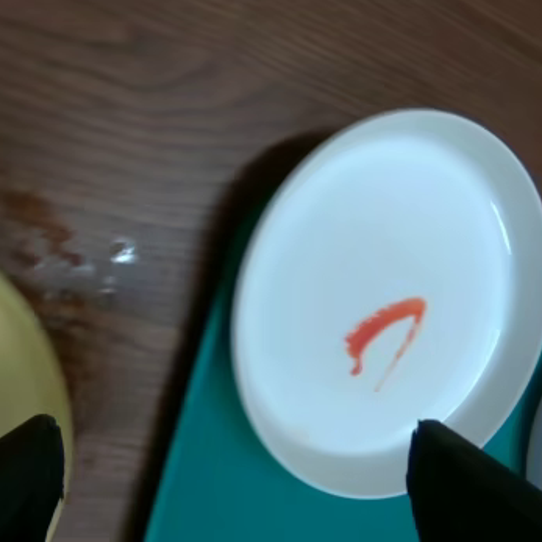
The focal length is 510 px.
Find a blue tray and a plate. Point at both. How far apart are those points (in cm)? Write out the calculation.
Blue tray: pixel (231, 497), depth ≈ 24.2 cm
Plate: pixel (395, 291), depth ≈ 26.4 cm
Offset in the image plane ≈ 12.9 cm
Depth offset = 26.4 - 24.2 = 2.2 cm
Total distance = √(offset in the image plane² + depth offset²) = √(12.9² + 2.2²) = 13.1 cm
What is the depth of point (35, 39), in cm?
20.3
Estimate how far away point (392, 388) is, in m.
0.268
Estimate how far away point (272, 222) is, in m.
0.218
